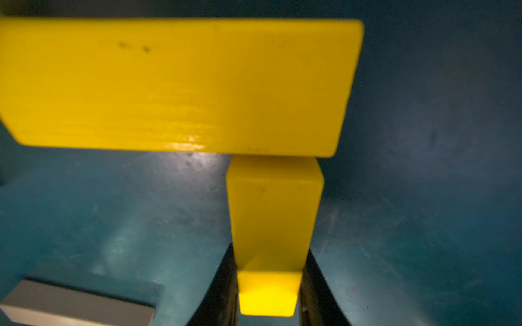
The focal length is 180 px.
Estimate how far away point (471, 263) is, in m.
0.095
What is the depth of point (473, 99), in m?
0.055
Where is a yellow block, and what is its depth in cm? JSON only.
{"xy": [274, 187], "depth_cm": 5.8}
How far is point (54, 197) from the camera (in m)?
0.082
